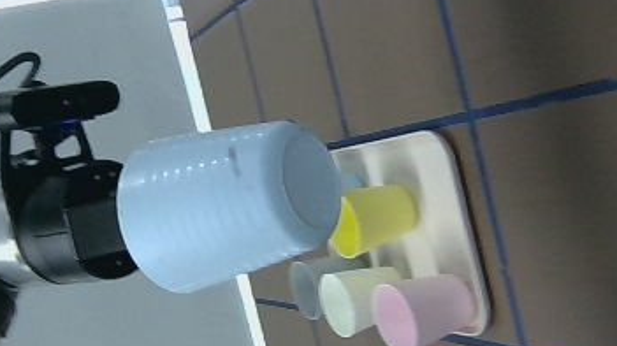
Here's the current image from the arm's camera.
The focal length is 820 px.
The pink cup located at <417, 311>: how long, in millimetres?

about 105mm

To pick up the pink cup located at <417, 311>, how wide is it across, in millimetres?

about 65mm

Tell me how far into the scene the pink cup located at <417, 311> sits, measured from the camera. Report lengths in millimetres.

about 823mm

